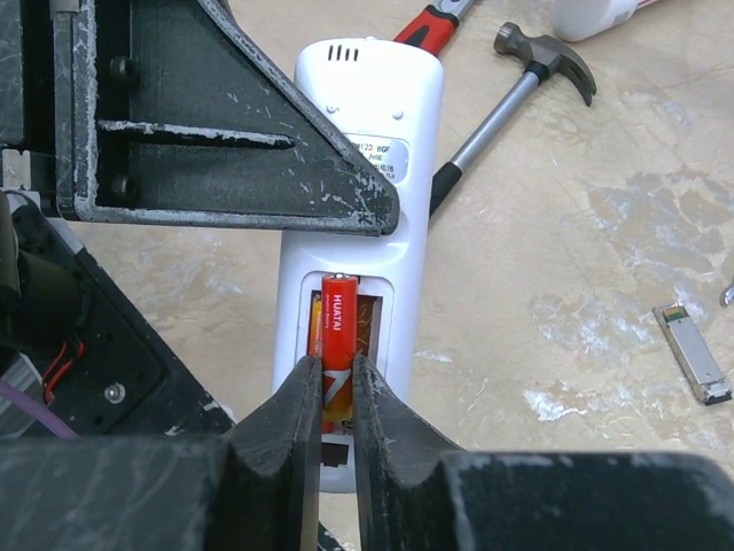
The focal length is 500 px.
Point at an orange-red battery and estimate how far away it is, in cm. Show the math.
Pixel: (341, 284)
Endpoints: (339, 273), (339, 420)
Apparent span = 420 - 273 = 147 px
Physical span ≈ 4.2 cm
Depth = focal length × physical span / apparent span = 500 × 4.2 / 147 = 14.3 cm
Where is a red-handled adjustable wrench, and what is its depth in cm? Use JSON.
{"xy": [431, 28], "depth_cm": 36.3}
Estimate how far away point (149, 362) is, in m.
0.34
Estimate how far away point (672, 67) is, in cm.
33.4
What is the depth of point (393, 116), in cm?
14.1
